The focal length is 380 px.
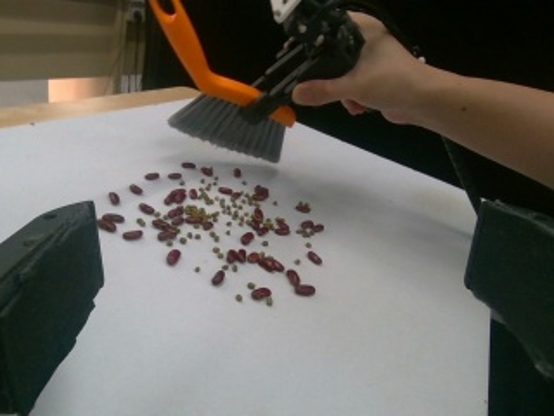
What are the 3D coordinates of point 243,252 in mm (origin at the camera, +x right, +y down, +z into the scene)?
(-29, 37, 312)

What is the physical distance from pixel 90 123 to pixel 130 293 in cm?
29.8

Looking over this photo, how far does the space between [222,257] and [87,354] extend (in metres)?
0.13

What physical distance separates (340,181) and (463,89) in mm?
189

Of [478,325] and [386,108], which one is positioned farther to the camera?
[386,108]

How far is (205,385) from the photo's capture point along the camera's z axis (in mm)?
203

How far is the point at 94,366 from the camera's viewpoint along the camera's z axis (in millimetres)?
193

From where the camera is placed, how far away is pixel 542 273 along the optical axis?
76mm

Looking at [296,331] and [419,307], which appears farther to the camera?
[419,307]

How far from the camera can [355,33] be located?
344 mm

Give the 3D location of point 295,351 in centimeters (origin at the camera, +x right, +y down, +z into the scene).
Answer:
(1.1, 9.2, 24.3)

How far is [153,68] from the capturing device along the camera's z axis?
1.51m

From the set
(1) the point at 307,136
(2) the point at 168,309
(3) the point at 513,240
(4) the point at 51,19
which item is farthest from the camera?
(4) the point at 51,19

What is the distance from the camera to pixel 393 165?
62.1 centimetres

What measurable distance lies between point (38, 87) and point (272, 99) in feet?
5.48

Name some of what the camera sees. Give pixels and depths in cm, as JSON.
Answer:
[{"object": "hand brush", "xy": [232, 120], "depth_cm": 41.7}, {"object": "beans", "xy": [206, 224], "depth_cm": 33.2}]

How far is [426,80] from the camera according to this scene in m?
0.36

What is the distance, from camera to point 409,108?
368mm
